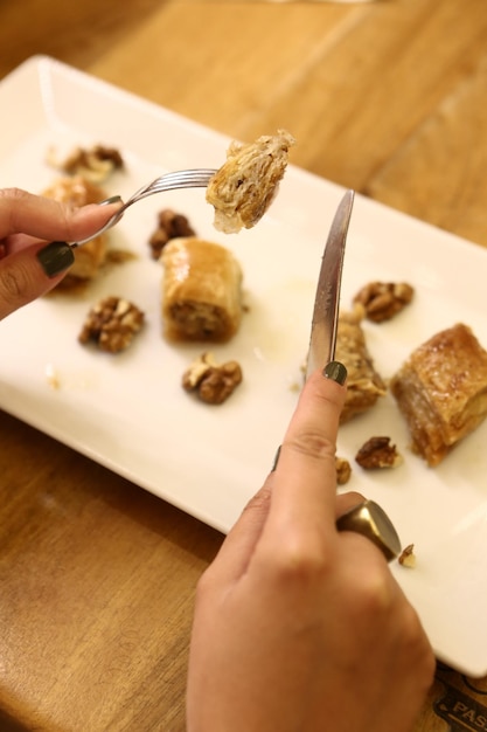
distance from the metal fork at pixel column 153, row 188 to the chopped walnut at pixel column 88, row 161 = 12.3 cm
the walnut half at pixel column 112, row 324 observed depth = 64.0 cm
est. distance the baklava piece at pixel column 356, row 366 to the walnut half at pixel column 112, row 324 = 12.7 cm
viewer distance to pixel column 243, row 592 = 48.0 cm
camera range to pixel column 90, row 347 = 64.8 cm
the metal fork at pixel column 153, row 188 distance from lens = 60.5 cm
